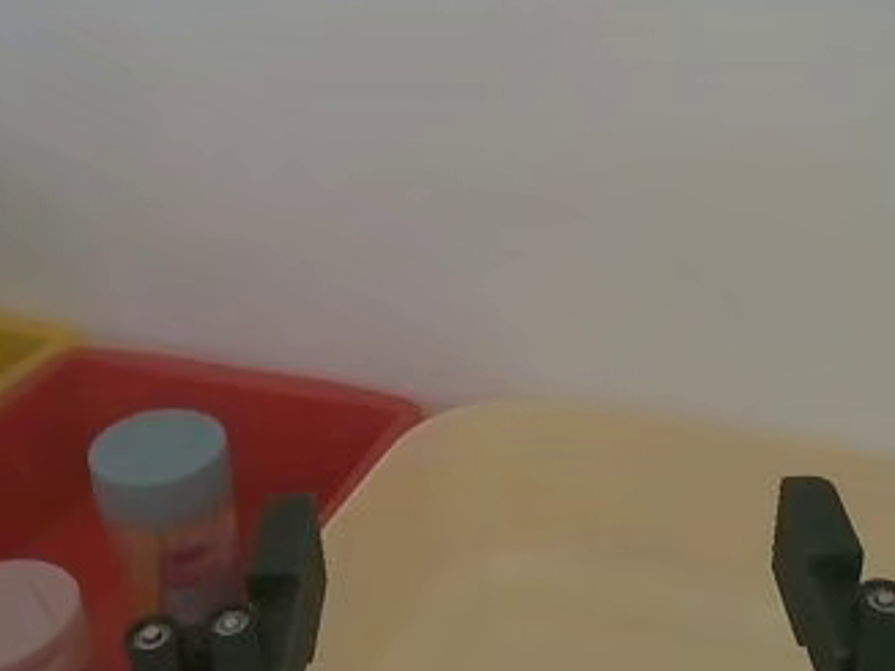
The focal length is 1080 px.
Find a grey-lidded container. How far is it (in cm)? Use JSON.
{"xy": [162, 469], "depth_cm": 38.1}
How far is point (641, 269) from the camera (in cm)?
41.5
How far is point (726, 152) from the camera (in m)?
0.382
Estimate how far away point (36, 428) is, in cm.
46.4
